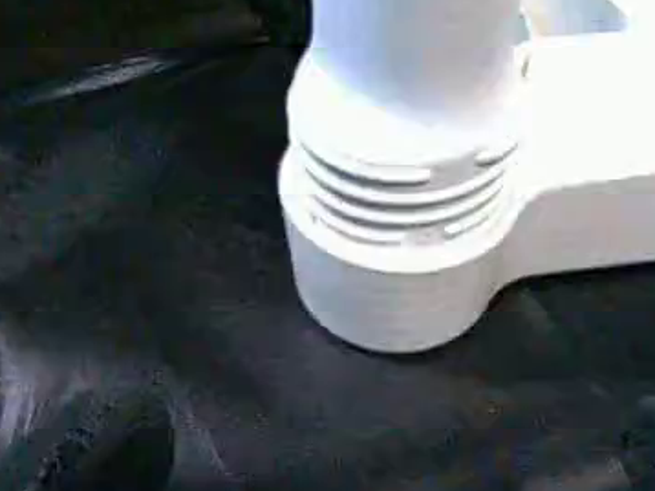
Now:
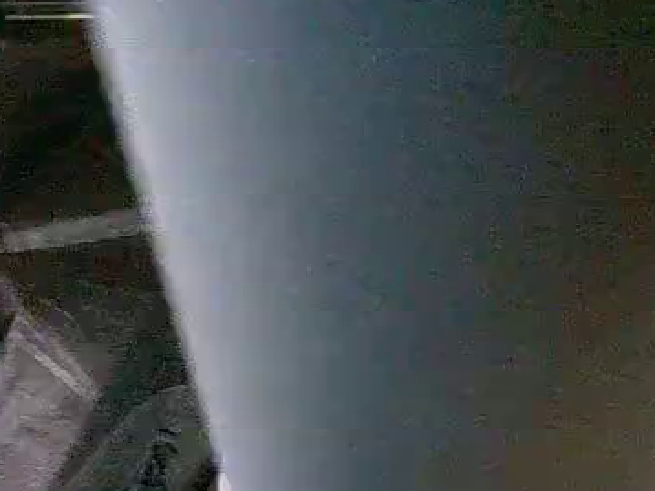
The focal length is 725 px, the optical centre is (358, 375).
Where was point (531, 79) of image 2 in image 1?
out of view
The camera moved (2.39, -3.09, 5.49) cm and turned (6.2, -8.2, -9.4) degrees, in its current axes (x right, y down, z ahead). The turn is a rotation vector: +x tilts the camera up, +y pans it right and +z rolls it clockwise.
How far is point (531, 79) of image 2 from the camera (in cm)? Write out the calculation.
Same point in image 1: out of view, so can't triangulate
Depth by eye ~ 3.5 cm
